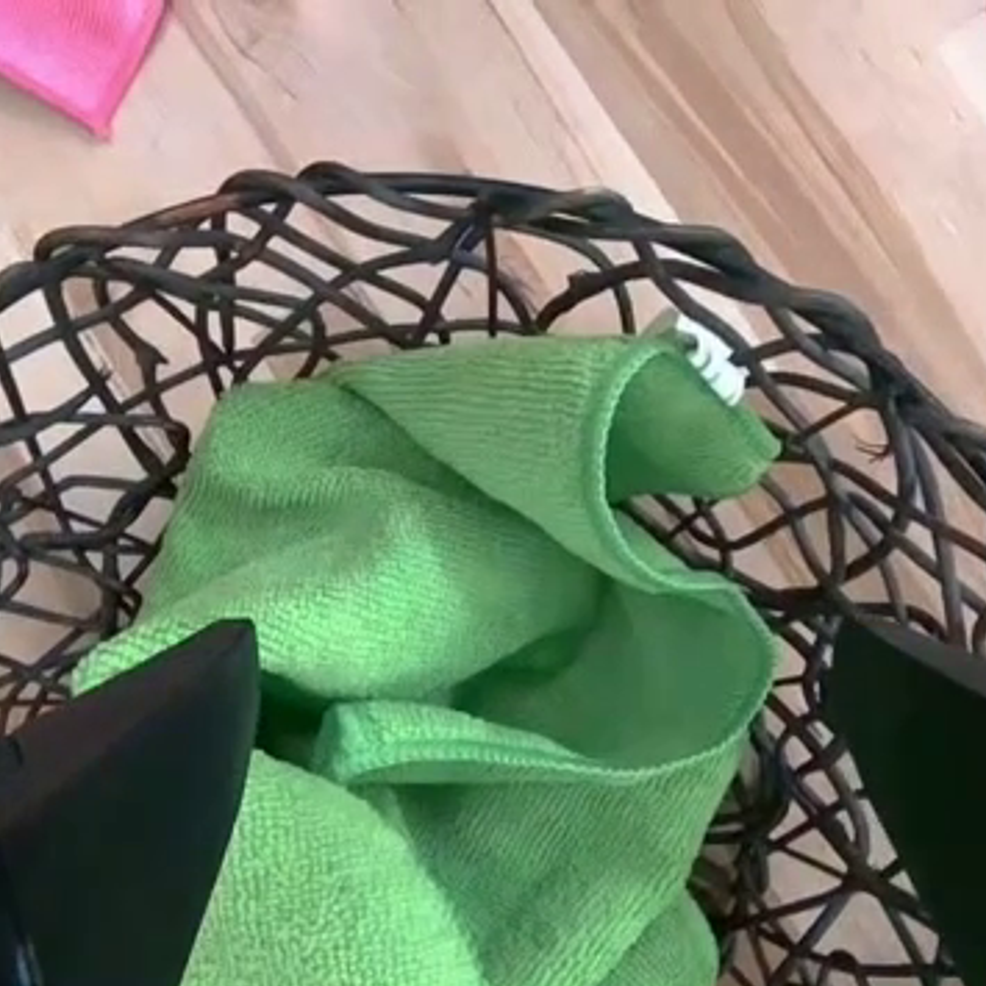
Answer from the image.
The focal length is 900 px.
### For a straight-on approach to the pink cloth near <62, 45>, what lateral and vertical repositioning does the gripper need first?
15 centimeters left; 9 centimeters up.

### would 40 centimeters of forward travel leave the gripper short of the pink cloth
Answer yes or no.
No.

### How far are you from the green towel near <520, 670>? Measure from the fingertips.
Approximately 13 centimeters.

